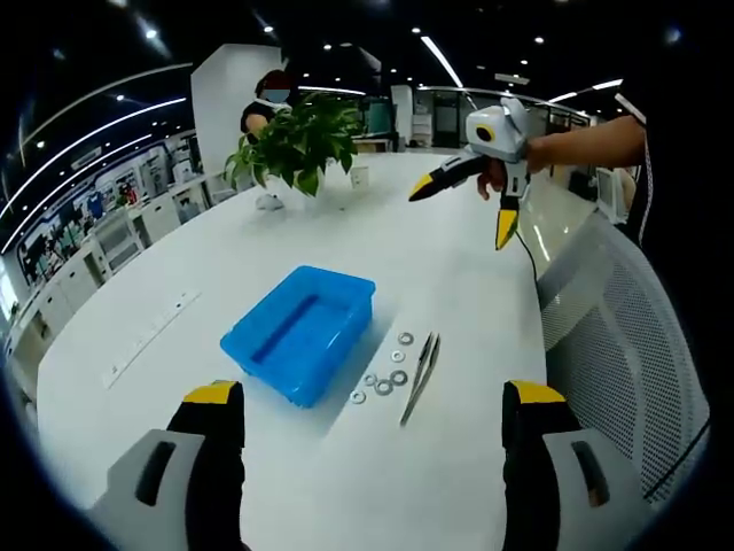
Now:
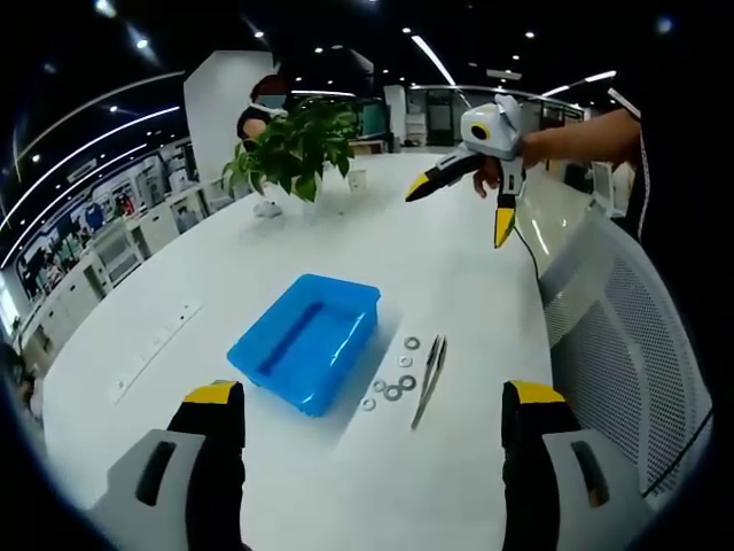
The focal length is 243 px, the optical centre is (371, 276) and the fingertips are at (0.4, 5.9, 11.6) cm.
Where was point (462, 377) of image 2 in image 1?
[458, 374]
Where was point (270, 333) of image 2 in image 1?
[264, 322]
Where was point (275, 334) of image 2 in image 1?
[270, 324]
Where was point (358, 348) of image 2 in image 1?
[351, 341]
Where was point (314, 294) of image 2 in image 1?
[310, 286]
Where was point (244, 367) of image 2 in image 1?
[237, 355]
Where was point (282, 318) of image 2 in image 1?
[277, 308]
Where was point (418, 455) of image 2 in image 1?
[409, 451]
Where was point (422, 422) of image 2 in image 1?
[412, 419]
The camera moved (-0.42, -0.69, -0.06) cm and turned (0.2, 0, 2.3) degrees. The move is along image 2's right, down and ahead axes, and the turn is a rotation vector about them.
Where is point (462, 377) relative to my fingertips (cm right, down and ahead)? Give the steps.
Same point in image 1: (458, 374)
Lens distortion: too large to triangulate
Depth by eye: about 24.0 cm
Right of the camera: about 10.1 cm
Down from the camera: about 11.2 cm
Offset = (right, down, depth) - fingertips = (10.1, 11.2, 24.0) - (0.4, 5.9, 11.6) = (9.7, 5.3, 12.4) cm
Between the fingers? no
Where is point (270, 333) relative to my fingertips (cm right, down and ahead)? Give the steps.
Same point in image 1: (264, 322)
Lens distortion: small
Corrected for the turn = (264, 322) rotated by (-0.2, 0, -2.3) degrees = (266, 327)
Shift in y = 327 - 333 = -6 px, too small to triangulate
Depth by eye: about 28.2 cm
Right of the camera: about -12.9 cm
Down from the camera: about 7.2 cm
Offset = (right, down, depth) - fingertips = (-12.9, 7.2, 28.2) - (0.4, 5.9, 11.6) = (-13.3, 1.3, 16.6) cm
Between the fingers? no
